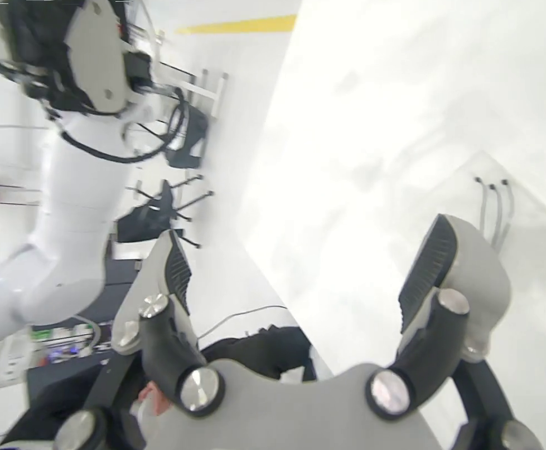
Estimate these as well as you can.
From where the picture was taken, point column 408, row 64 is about 26.4 centimetres away.
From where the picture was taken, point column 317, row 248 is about 36.8 centimetres away.
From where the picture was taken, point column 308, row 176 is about 39.4 centimetres away.
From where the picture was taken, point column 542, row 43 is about 17.1 centimetres away.
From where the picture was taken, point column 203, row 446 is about 5.5 centimetres away.
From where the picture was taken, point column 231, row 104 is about 234.4 centimetres away.
